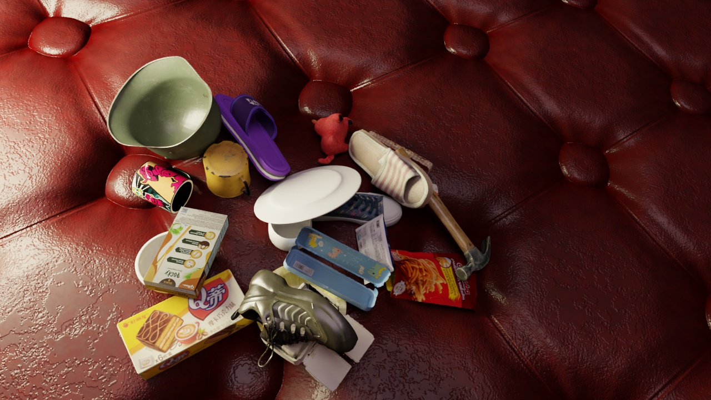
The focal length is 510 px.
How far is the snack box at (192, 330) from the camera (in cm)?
99.1
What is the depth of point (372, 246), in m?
1.10
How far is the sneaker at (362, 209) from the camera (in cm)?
115.8
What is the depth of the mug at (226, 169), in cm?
114.4
